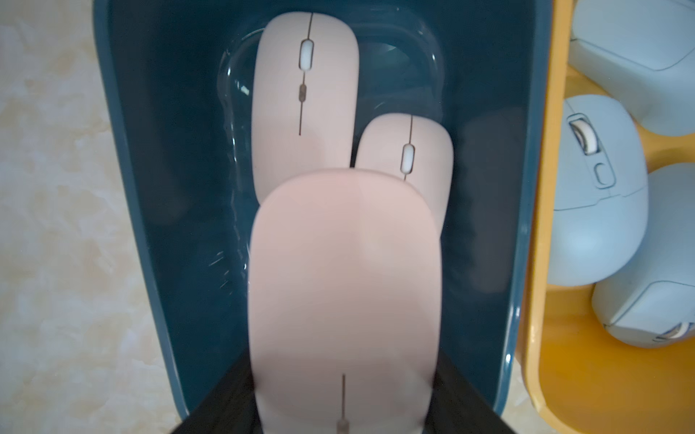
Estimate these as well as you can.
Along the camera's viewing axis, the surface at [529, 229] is 0.099 m out.
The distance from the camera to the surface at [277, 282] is 0.066 m.
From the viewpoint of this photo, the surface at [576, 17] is 0.116 m away.
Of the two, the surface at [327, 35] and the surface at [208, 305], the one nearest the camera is the surface at [327, 35].
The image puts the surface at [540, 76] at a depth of 0.088 m.
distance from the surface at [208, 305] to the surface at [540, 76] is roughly 0.184 m
